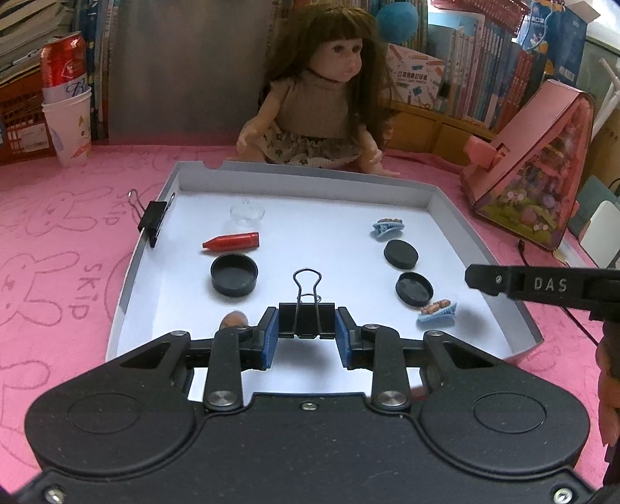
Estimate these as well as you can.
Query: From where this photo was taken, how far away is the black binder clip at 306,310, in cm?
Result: 15.1 centimeters from the camera.
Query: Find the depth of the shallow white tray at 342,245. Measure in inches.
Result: Depth: 10.3 inches.
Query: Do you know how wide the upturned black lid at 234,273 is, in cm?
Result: Roughly 3.3 centimeters.
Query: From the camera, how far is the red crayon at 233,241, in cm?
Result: About 22.0 centimeters from the camera.
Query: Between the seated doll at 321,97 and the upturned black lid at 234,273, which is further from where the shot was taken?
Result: That's the seated doll.
